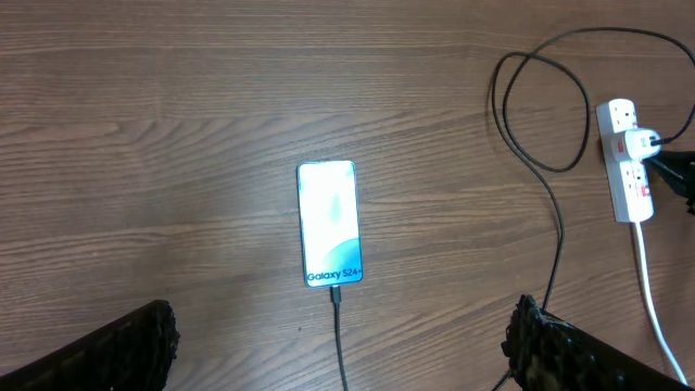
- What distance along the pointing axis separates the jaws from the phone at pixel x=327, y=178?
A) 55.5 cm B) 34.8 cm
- B)
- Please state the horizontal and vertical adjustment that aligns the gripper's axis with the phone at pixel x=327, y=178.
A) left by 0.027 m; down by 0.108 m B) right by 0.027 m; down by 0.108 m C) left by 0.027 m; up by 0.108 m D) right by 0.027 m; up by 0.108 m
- A)
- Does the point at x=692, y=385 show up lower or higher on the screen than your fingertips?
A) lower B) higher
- A)
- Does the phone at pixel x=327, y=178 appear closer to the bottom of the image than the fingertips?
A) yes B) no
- B)
